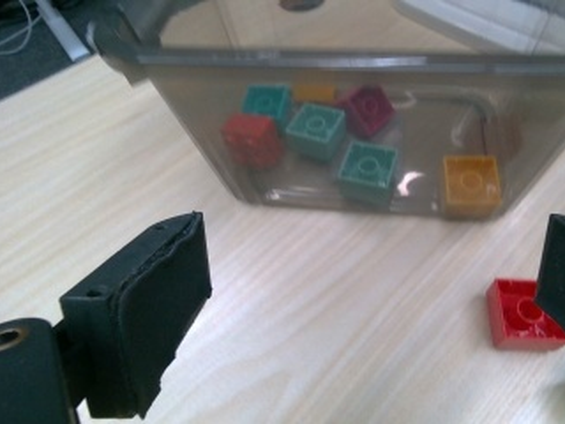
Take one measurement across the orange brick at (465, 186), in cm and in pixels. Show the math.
True size ≈ 3.1 cm
Opposite edges: (444, 186), (500, 186)
Size in pixels = 500 - 444 = 56 px
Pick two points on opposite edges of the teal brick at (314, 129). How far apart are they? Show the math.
True size ≈ 2.6 cm
Opposite edges: (292, 120), (341, 140)
Size in pixels = √((341 - 292)² + (140 - 120)²) = 53 px
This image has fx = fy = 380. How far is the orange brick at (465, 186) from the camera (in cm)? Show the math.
Distance = focal length × true size / size in pixels = 380 × 3.1 / 56 = 21.0 cm
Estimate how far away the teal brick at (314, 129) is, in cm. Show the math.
Distance = focal length × true size / size in pixels = 380 × 2.6 / 53 = 18.6 cm
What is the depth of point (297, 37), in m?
0.365
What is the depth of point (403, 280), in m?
0.229
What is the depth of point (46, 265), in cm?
24.8
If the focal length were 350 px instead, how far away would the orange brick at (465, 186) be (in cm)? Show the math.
Distance = focal length × true size / size in pixels = 350 × 3.1 / 56 = 19.4 cm
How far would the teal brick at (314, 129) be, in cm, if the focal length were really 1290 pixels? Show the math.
Distance = focal length × true size / size in pixels = 1290 × 2.6 / 53 = 63.3 cm
